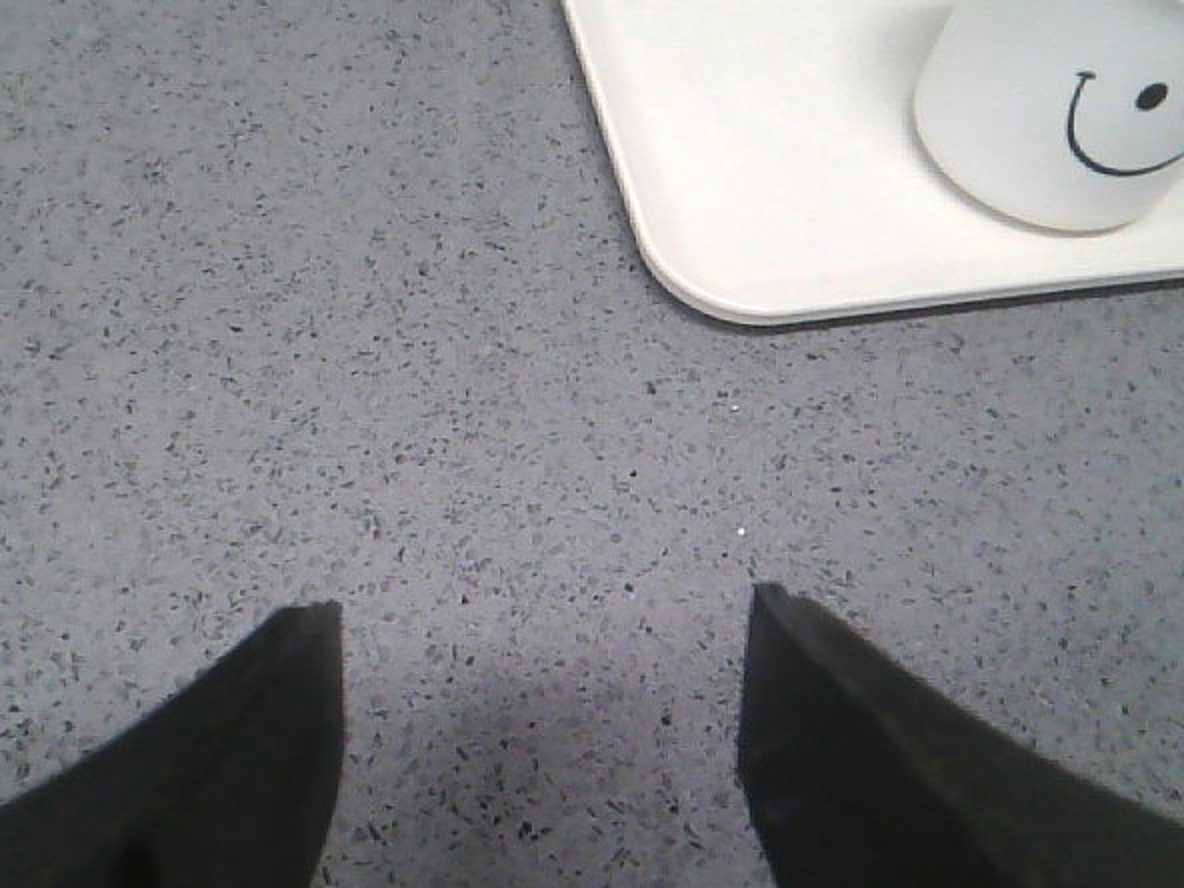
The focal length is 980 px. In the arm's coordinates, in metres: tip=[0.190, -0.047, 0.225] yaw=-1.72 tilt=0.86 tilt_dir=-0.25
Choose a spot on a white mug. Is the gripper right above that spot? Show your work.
White mug: at (1049, 105)
Where the gripper would land: (462, 833)
Error right in the image ≈ 0.153 m
Error up in the image ≈ 0.197 m
Image right, in the arm's axes = (cos(yaw), sin(yaw)) = (cos(-1.72), sin(-1.72)) = (-0.149, -0.989)
Image up, in the arm's axes = (-sin(yaw), cos(yaw)) = (0.989, -0.149)
Move = error right × image right + error up × image up = 0.153 × (-0.149, -0.989) + 0.197 × (0.989, -0.149) = (0.172, -0.181) m
Target = tip + move = (0.190, -0.047) + (0.172, -0.181) = (0.362, -0.228) m
Length of the move = √(0.172² + (-0.181)²) = 0.250 m
Lined up (within 0.02 m)? 0.250 ≥ 0.02, so no
